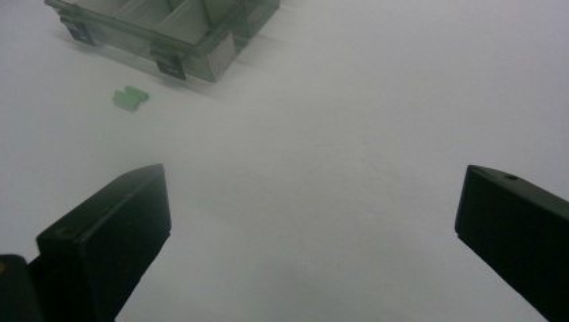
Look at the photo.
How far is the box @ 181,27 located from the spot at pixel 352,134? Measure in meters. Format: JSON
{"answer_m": 0.177}

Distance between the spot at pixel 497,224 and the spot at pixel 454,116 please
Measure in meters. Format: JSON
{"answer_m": 0.175}

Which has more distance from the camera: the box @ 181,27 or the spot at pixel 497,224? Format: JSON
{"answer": "box @ 181,27"}

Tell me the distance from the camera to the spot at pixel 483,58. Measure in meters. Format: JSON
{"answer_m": 0.254}

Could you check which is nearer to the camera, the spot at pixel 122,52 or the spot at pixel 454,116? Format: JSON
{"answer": "spot at pixel 454,116"}

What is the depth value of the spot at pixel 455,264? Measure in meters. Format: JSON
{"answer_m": 0.173}

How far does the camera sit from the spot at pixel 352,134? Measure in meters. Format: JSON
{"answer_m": 0.223}

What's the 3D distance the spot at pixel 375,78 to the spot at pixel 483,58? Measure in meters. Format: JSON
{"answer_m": 0.099}

